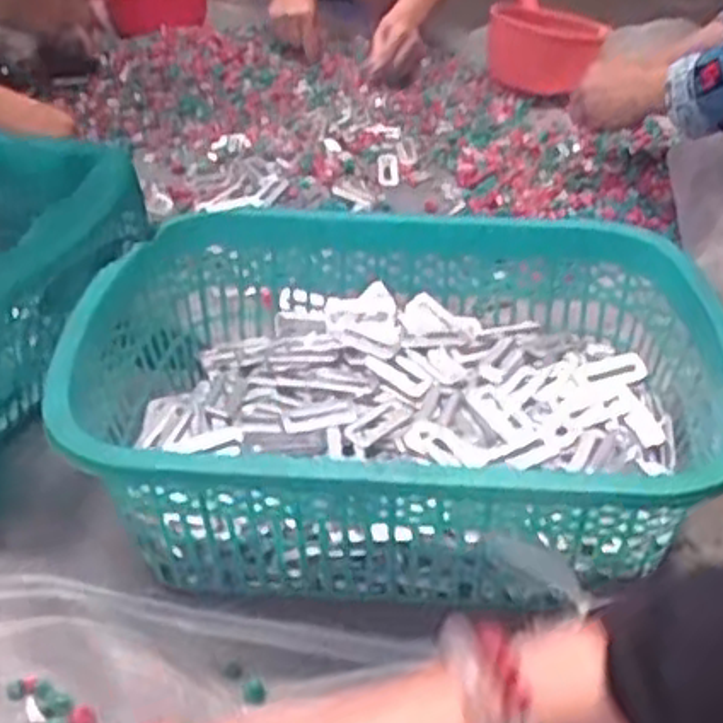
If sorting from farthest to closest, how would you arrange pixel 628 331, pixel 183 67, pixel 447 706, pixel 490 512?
1. pixel 183 67
2. pixel 628 331
3. pixel 490 512
4. pixel 447 706

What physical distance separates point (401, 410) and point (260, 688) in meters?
0.248

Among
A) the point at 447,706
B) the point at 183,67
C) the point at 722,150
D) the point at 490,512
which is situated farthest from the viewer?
the point at 183,67

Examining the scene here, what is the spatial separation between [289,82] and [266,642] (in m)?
1.187

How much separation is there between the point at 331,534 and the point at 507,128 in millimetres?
1006

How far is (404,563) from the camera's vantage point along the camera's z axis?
0.685m

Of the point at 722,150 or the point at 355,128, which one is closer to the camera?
the point at 722,150

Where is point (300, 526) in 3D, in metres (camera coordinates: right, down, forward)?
(-0.040, 0.109, 0.664)

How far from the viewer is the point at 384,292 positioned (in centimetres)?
89.3

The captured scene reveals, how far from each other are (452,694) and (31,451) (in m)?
0.619

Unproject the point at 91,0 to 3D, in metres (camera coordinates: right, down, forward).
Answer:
(-0.429, -0.573, 1.640)

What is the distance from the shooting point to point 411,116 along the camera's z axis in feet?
5.041

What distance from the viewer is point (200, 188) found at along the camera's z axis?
4.268 feet

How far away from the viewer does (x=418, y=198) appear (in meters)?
1.329

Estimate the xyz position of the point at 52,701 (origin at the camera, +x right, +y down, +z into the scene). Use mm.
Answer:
(-194, 213, 630)

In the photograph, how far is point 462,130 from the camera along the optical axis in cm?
150.9

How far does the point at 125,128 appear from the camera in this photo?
1.480m

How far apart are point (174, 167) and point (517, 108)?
0.569 metres

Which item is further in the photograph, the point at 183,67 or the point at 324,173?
the point at 183,67

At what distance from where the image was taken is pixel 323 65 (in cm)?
175.4

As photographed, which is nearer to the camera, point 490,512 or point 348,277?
point 490,512

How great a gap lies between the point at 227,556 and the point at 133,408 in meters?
0.170

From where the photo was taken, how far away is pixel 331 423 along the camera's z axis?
0.784 metres
